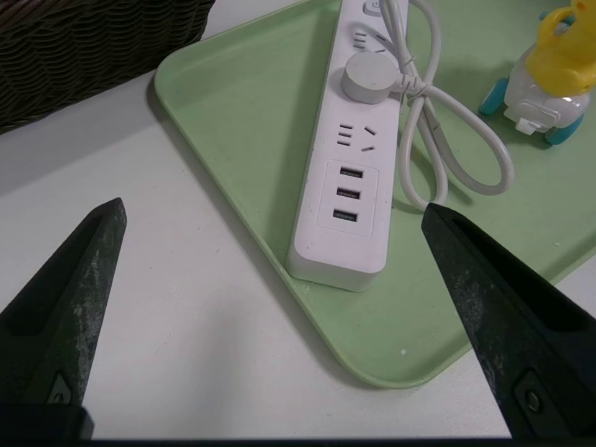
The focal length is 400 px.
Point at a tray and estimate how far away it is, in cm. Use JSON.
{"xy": [240, 81], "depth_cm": 29.5}
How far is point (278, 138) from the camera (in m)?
0.271
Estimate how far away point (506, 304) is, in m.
0.081
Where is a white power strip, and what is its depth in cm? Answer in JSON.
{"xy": [339, 241], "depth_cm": 20.3}
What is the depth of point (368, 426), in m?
0.196
